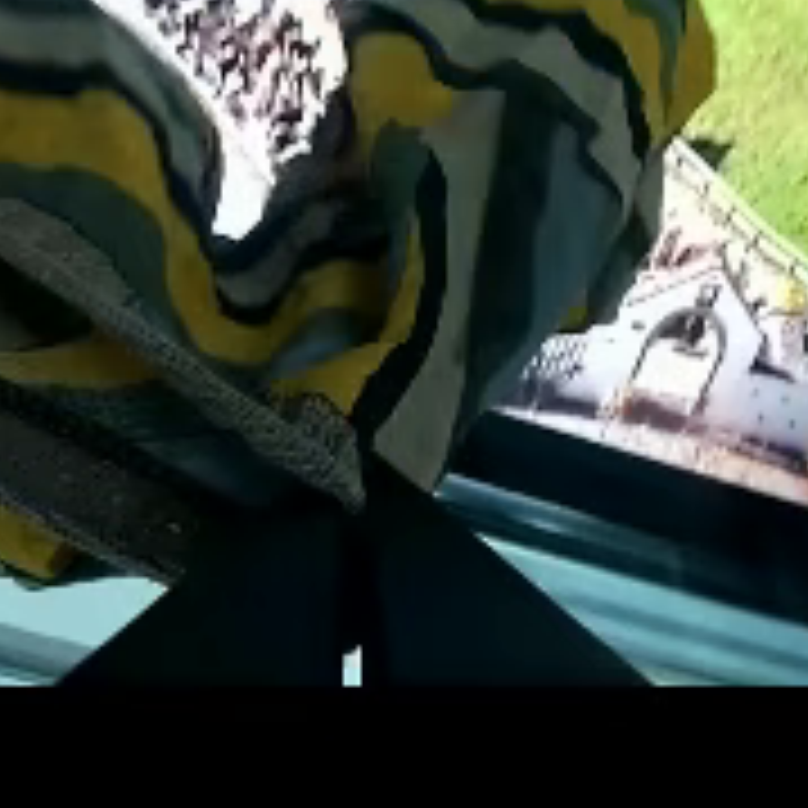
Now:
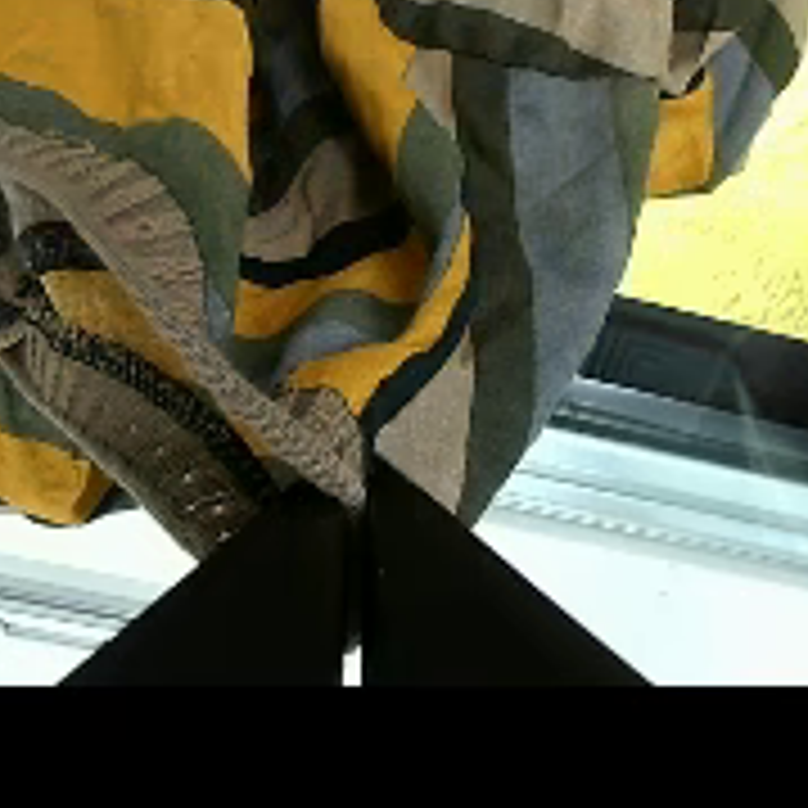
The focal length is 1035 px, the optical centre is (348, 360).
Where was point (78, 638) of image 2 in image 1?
hidden
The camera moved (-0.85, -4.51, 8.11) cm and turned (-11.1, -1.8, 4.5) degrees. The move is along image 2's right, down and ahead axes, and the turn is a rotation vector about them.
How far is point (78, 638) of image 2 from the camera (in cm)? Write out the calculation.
Same point in image 1: hidden, so can't triangulate
Depth by eye ~ 45.7 cm
